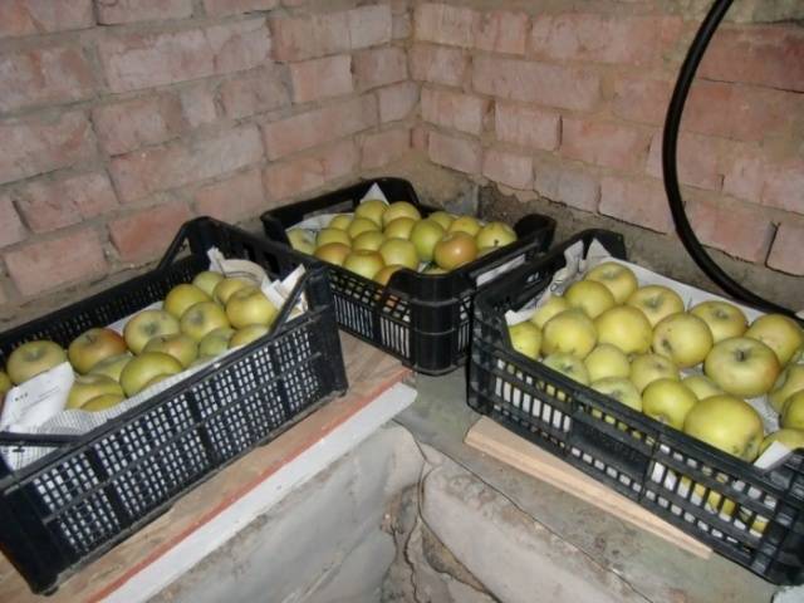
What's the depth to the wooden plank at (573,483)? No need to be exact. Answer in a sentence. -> The depth is 84 centimetres.
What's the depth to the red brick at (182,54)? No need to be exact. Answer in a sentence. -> The depth is 100 centimetres.
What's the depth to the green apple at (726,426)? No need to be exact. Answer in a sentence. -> The depth is 77 centimetres.
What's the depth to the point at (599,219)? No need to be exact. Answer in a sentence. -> The depth is 112 centimetres.
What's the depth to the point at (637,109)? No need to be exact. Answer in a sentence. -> The depth is 101 centimetres.
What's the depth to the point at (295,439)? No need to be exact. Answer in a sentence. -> The depth is 88 centimetres.
